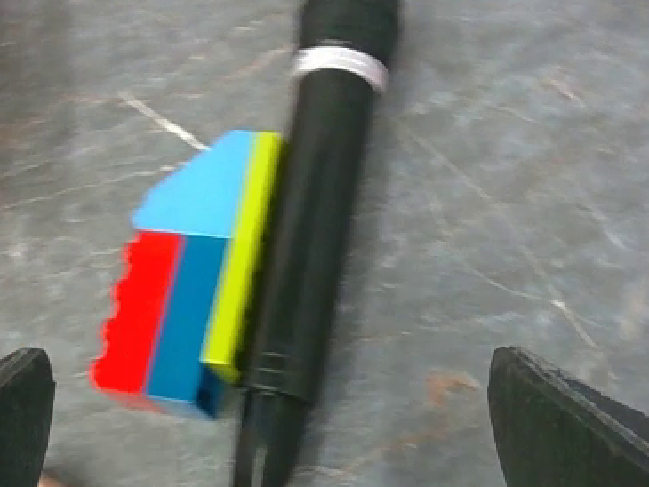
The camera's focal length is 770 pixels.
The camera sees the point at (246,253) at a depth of 284 mm.
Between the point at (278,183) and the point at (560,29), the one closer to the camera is the point at (278,183).
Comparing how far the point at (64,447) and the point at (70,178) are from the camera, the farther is the point at (70,178).
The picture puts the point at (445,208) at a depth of 319 mm.
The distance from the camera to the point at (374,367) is 294 mm.
